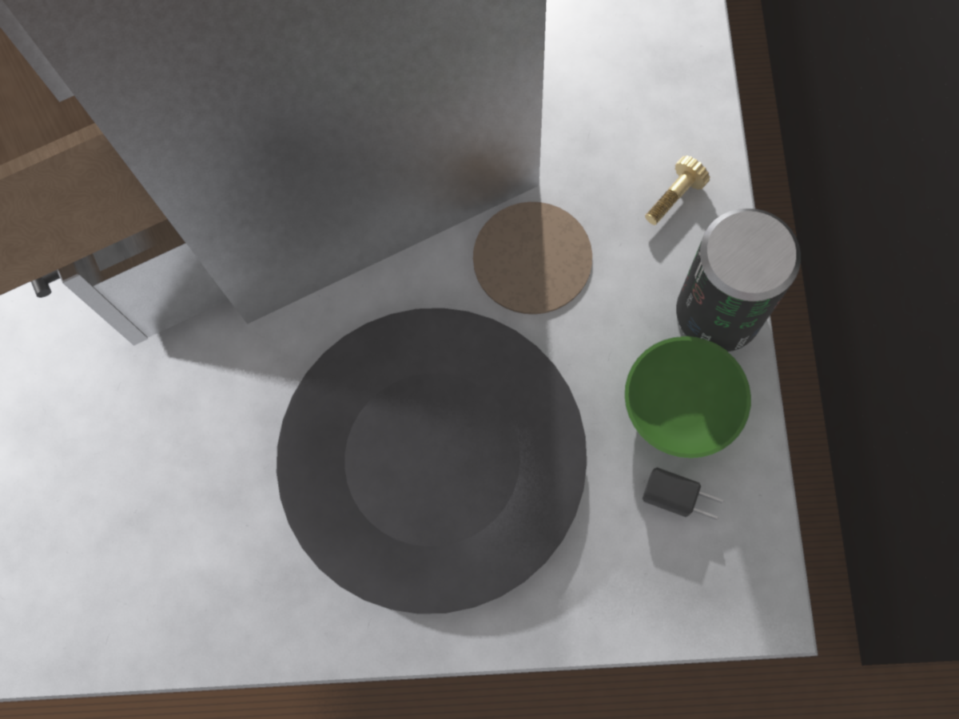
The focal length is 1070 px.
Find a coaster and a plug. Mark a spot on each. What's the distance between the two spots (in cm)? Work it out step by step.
Coaster: pixel (532, 257), depth ~ 83.5 cm
Plug: pixel (674, 493), depth ~ 75.8 cm
Difference in the image plane ~ 19.9 cm
Depth difference = 83.5 - 75.8 = 7.7 cm
Distance = sqrt(difference in the image plane**2 + depth difference**2) = sqrt(19.9**2 + 7.7**2) = 21.3 cm
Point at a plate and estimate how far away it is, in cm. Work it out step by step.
Pixel: (431, 461)
Edge pixels: (276, 466), (586, 455)
Apparent span = sqrt((586 - 276)**2 + (466 - 455)**2) = 310 px
Physical span ~ 22.6 cm
Distance = focal length * physical span / apparent span = 1070 * 22.6 / 310 = 78.0 cm
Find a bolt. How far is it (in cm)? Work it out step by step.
Pixel: (686, 180)
Edge pixels: (646, 218), (701, 163)
Apparent span = sqrt((701 - 646)**2 + (218 - 163)**2) = 78 px
Physical span ~ 6.0 cm
Distance = focal length * physical span / apparent span = 1070 * 6.0 / 78 = 82.3 cm
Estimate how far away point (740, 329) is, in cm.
75.5
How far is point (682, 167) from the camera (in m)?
0.835
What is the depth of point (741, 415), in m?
0.771
